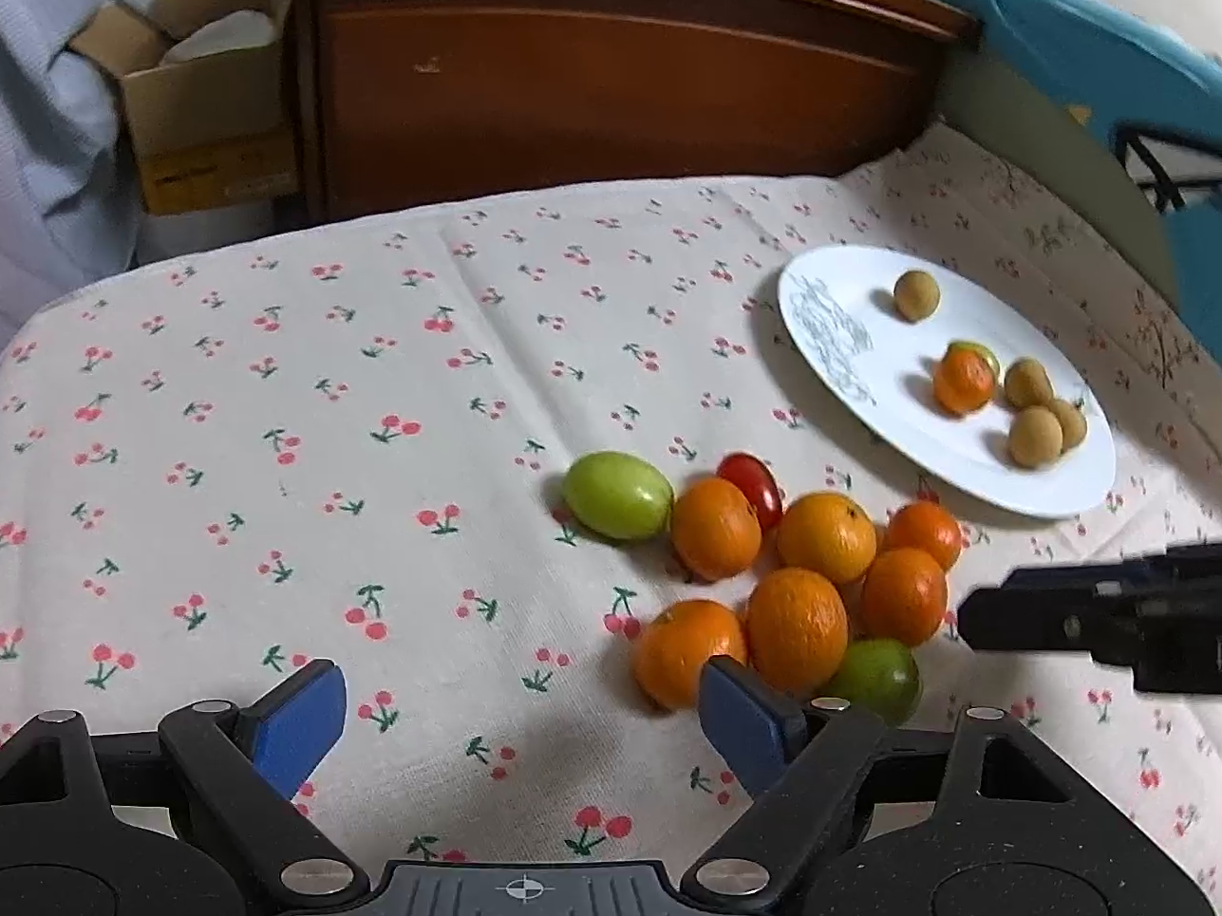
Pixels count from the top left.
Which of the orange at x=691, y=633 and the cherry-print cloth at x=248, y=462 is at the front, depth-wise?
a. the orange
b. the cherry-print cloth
a
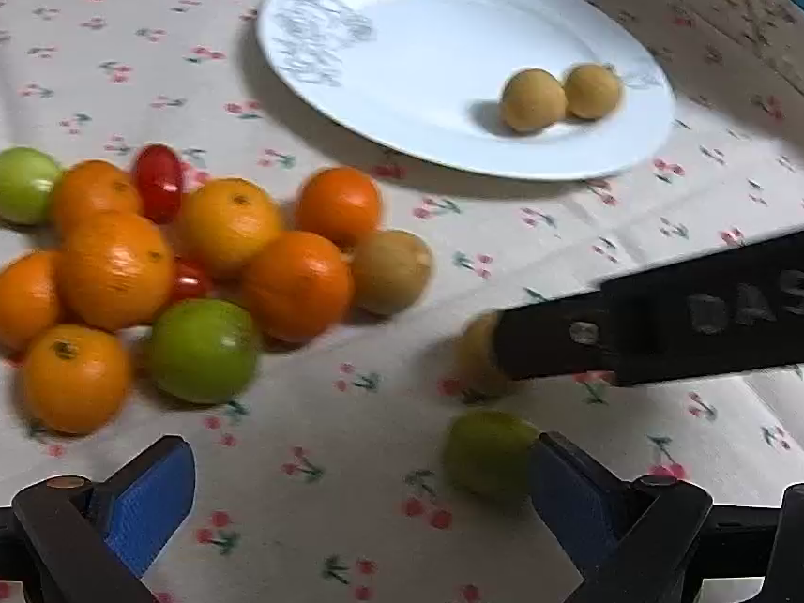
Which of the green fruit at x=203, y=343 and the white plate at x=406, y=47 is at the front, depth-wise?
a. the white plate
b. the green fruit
b
